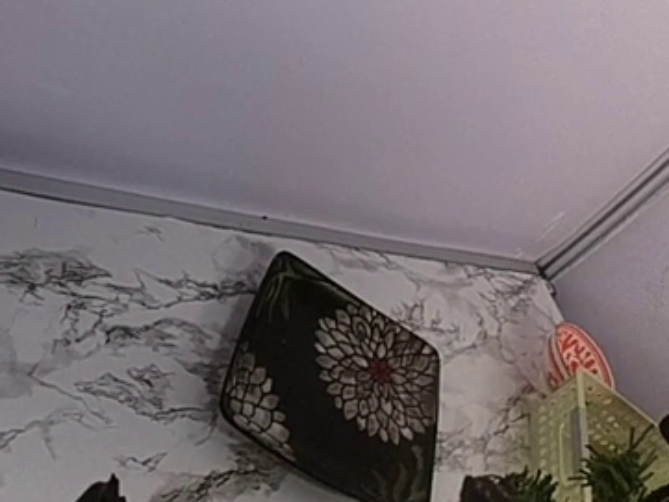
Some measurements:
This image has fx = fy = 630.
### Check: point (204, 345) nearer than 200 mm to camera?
no

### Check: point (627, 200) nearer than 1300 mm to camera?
yes

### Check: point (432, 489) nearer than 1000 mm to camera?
yes

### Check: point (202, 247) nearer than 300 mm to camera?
no

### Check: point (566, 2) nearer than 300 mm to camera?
no

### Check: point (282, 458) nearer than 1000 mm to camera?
yes

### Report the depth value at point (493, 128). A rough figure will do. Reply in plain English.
It's 642 mm away.

